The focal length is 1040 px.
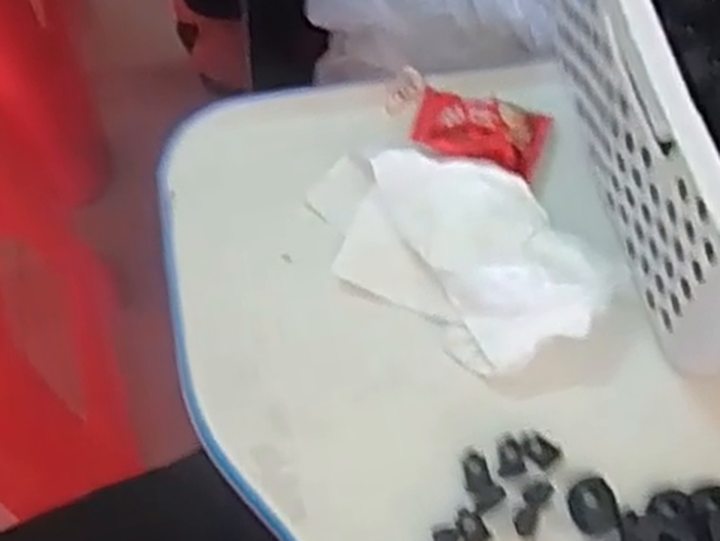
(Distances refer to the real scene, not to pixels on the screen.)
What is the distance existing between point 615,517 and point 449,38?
0.792 feet

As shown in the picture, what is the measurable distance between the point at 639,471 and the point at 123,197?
35.48 inches

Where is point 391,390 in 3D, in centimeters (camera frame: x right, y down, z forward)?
(1.2, 4.6, 39.7)

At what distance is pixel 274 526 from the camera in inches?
14.66

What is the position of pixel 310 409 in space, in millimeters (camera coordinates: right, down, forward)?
(-19, 53, 392)

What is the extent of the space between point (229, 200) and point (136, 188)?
32.07 inches

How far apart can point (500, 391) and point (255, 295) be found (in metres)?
0.104

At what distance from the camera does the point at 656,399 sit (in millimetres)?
403

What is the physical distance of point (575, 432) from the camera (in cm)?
39.4

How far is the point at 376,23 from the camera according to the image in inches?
19.87

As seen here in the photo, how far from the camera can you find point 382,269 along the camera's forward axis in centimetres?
41.6

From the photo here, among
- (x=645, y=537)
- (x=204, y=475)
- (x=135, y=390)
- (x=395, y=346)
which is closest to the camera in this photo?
(x=645, y=537)

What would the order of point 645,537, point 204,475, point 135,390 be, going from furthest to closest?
point 135,390, point 204,475, point 645,537

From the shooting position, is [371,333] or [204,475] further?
[204,475]

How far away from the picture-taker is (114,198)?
1171 mm

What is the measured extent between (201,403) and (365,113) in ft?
0.493

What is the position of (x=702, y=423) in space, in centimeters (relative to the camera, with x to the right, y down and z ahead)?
(13.0, 5.8, 39.9)

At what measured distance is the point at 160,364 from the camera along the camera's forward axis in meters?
0.945

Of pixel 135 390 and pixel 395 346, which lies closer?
pixel 395 346

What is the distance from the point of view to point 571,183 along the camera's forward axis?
456 mm

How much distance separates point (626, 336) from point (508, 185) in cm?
7.6

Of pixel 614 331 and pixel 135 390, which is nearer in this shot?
pixel 614 331

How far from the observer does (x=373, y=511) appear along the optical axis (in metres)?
0.378
